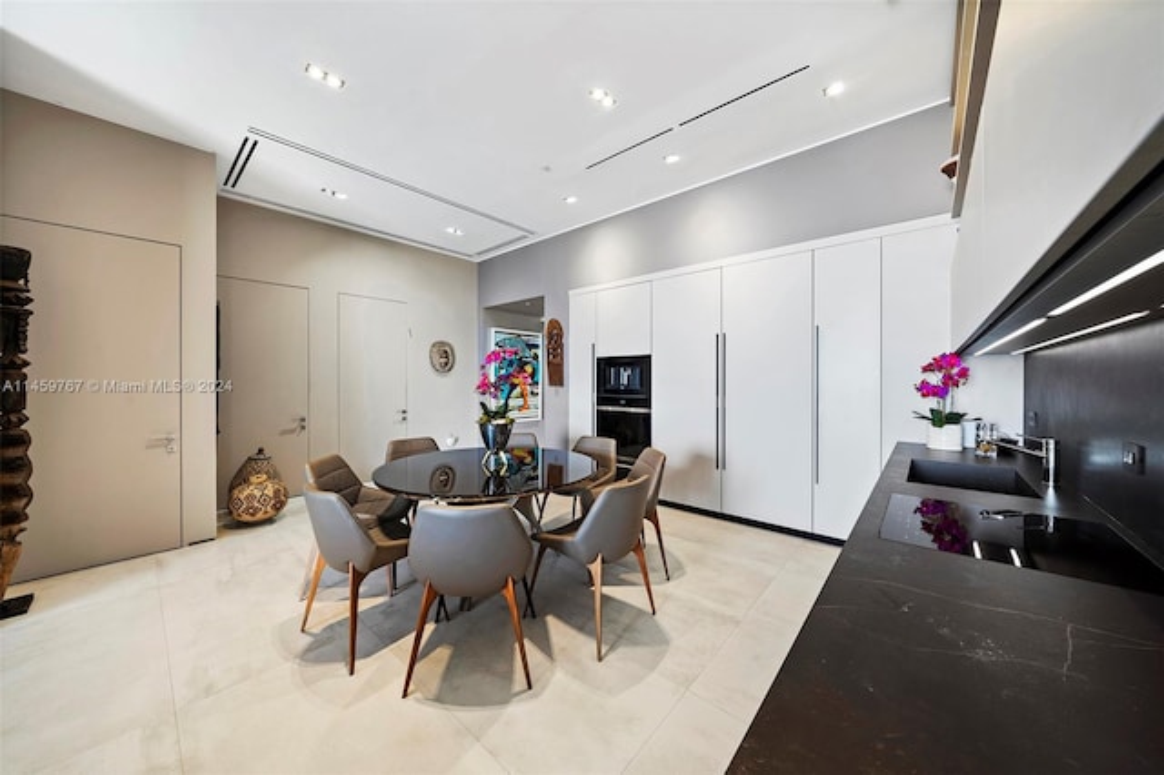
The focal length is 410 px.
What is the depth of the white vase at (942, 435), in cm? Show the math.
Edges: (926, 437), (963, 437)
True size: about 23.2 cm
Size in the image = 963 - 926 = 37 px
Distance from the camera = focal length * true size / size in the image = 410 * 23.2 / 37 = 257.1 cm
